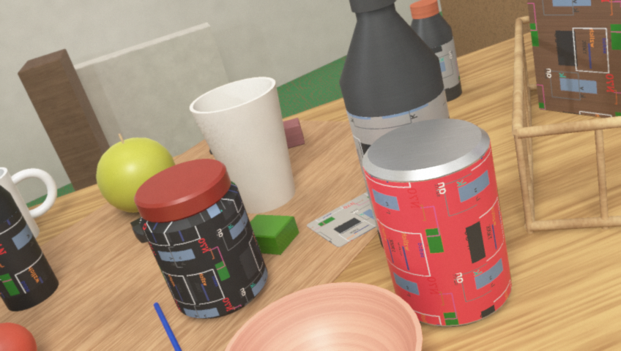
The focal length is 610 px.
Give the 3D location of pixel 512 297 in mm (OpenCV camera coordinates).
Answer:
(126, 76, 384)

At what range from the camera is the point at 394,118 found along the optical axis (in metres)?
0.397

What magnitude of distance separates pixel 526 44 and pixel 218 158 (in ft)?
1.509

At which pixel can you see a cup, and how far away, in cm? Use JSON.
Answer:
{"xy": [248, 140], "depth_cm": 53.2}

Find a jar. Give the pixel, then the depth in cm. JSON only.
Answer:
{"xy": [201, 238], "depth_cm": 41.1}

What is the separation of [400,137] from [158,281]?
10.06 inches

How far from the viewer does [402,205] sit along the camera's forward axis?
13.35 inches

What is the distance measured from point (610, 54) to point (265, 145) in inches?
12.09

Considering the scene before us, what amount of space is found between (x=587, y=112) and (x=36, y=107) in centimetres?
239.3

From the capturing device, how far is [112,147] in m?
0.626

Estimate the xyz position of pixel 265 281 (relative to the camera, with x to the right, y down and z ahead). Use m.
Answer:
(-0.034, 0.079, 0.458)

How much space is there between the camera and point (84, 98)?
106.65 inches

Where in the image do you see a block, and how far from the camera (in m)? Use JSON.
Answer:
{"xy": [274, 232], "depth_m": 0.495}

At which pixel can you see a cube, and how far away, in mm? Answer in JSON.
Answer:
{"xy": [293, 133], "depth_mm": 684}

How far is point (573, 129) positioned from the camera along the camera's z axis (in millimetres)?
390

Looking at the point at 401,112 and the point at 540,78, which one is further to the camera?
the point at 540,78

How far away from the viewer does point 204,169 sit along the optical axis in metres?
0.436

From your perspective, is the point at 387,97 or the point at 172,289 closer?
the point at 387,97

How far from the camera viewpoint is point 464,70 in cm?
76.9

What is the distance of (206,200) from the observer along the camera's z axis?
408 millimetres

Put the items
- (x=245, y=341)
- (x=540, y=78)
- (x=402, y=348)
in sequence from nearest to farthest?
(x=402, y=348) → (x=245, y=341) → (x=540, y=78)
